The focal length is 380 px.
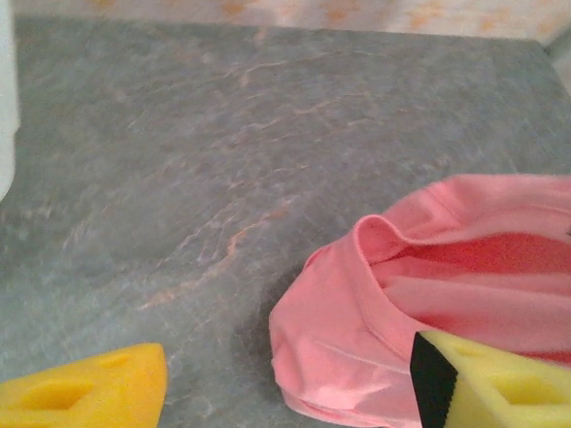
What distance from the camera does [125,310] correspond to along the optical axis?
31.9 centimetres

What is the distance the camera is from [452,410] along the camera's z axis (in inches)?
2.83

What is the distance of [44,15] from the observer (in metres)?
0.386

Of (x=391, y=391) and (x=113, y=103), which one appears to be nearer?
(x=391, y=391)

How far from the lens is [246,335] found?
0.344 metres

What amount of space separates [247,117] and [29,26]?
0.235 m

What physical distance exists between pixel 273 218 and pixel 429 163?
0.769 feet

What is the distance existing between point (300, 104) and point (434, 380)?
414 mm

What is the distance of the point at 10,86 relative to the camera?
24.7 cm

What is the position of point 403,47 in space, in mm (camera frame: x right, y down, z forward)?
(175, -247, 560)

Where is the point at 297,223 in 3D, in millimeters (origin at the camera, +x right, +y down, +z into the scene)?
(13, 10, 401)

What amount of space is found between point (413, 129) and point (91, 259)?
411 mm

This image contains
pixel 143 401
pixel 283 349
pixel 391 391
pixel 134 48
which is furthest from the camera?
pixel 134 48

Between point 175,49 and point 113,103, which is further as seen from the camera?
point 175,49

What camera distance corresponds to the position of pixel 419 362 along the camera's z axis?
0.281 feet

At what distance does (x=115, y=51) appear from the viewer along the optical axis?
1.310ft

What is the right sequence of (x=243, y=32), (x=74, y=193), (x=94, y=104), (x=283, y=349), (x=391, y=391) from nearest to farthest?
(x=391, y=391) < (x=283, y=349) < (x=74, y=193) < (x=94, y=104) < (x=243, y=32)

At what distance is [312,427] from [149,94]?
1.177ft

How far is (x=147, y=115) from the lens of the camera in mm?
387

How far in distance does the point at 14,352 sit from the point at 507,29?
798mm

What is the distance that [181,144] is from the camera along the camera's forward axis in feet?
1.273

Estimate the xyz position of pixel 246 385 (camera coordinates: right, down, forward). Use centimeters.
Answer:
(-3.4, 14.8, 32.9)

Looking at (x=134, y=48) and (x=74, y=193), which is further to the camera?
(x=134, y=48)
